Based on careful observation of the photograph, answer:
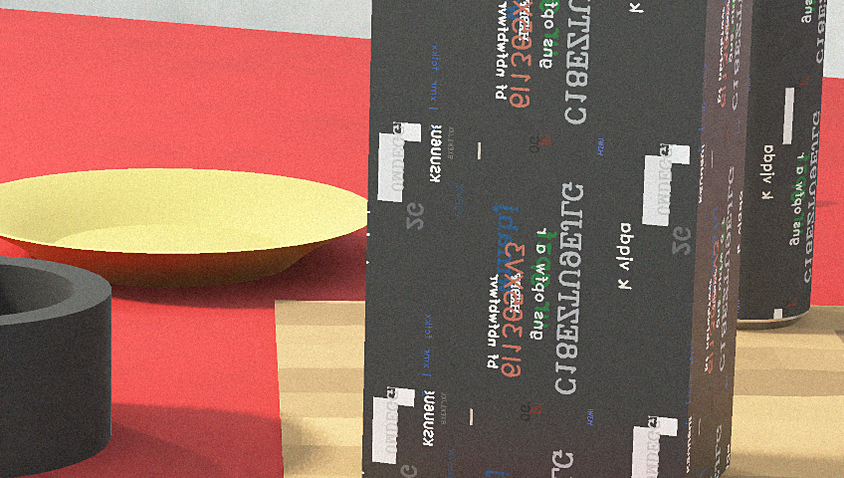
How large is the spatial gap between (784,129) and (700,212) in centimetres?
23.9

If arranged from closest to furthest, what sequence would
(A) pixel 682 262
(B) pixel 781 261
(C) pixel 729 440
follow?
(A) pixel 682 262, (C) pixel 729 440, (B) pixel 781 261

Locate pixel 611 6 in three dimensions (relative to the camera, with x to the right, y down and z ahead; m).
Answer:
(0.053, -0.066, 0.806)

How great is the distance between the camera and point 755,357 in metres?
1.024

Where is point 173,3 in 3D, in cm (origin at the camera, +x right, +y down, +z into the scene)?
(-43.3, -41.0, 498.3)

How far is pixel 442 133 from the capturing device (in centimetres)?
83.0

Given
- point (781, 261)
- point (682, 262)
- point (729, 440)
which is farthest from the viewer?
point (781, 261)

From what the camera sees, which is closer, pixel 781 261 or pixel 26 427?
pixel 26 427

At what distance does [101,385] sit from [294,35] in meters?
0.916

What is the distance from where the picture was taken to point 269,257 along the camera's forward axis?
1.108 m

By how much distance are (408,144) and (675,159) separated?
0.080m

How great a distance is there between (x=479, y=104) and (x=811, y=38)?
0.255 metres

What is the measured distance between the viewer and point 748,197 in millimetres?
1048

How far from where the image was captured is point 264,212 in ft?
3.972

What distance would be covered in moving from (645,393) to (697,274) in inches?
1.50

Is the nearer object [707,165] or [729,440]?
[707,165]

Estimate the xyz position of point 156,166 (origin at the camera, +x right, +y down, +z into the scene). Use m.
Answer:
(-0.126, -0.034, 1.357)

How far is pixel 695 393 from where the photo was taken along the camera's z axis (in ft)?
2.723

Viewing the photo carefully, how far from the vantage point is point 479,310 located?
837 millimetres

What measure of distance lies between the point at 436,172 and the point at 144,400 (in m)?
0.173

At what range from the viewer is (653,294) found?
0.819 meters

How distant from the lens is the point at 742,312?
1057 mm

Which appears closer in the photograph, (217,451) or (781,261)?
(217,451)
